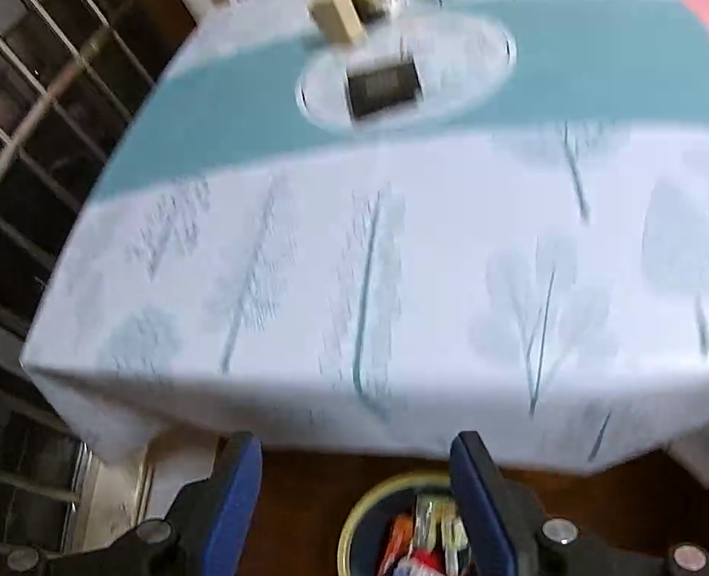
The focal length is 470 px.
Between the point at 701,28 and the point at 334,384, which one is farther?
the point at 701,28

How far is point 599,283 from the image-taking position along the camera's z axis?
0.702ft

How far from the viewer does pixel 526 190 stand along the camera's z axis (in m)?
0.26

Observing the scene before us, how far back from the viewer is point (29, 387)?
585 millimetres

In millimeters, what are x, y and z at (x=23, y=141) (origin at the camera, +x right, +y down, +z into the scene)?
(-523, -243, 571)

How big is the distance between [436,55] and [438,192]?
0.17 m

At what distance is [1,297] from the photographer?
54.7 cm

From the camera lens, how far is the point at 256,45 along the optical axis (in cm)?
49.8

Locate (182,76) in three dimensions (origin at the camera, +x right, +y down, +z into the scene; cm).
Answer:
(-22.1, -27.7, 52.8)

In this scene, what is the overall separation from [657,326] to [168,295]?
31.0cm

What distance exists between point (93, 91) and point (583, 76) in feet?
2.62

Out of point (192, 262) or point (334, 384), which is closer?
point (334, 384)

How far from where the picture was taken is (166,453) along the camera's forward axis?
2.372 ft

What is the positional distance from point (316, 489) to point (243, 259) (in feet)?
2.22

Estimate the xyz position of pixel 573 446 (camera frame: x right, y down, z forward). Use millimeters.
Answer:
(148, 104, 273)

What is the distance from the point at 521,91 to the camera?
0.31 metres

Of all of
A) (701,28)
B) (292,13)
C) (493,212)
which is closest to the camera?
(493,212)

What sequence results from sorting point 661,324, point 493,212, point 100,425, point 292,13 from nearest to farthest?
point 661,324
point 493,212
point 100,425
point 292,13

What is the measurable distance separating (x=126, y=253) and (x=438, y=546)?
584 mm

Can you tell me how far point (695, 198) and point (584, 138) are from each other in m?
0.08

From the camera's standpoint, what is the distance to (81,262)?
38.8 centimetres

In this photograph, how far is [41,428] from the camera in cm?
60.2

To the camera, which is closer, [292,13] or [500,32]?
[500,32]
